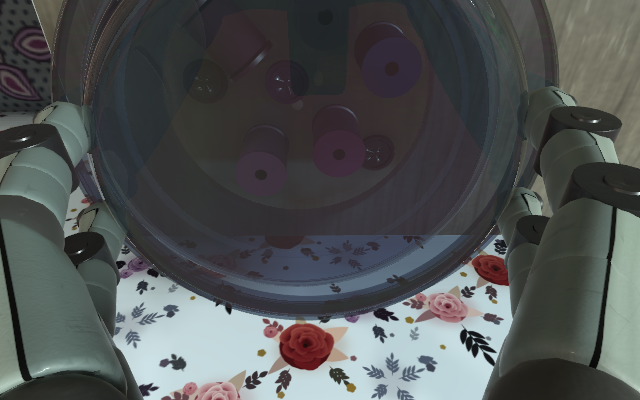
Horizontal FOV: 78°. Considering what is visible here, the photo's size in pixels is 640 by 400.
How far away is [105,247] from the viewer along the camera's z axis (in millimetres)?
122

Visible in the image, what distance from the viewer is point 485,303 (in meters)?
0.239

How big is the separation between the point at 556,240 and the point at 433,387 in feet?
0.510

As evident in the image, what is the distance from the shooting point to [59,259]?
0.214 ft

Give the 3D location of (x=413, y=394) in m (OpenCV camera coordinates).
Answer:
(0.045, 0.094, 0.191)

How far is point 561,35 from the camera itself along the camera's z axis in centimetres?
19.0

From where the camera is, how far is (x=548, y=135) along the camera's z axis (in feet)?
0.337

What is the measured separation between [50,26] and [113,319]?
0.493 feet

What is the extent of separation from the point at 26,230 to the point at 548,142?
0.115 metres

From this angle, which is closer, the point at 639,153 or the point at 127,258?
the point at 639,153

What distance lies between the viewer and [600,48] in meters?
0.194

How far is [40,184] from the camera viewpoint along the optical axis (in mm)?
84

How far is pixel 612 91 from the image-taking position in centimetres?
20.6

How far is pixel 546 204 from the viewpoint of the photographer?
24.8 centimetres

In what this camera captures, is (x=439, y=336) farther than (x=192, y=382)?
Yes

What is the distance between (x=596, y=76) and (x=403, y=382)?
184mm

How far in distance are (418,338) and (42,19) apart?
244mm

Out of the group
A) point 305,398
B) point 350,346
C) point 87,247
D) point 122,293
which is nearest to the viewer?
point 87,247

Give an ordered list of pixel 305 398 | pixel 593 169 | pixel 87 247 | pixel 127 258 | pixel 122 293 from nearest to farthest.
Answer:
pixel 593 169 < pixel 87 247 < pixel 305 398 < pixel 122 293 < pixel 127 258

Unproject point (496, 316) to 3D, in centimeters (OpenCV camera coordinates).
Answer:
(10.4, 6.8, 23.1)

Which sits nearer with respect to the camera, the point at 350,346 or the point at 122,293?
the point at 350,346

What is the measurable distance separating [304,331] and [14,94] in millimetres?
426

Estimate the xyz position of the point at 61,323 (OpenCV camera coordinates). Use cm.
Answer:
(-3.4, 1.6, 5.2)
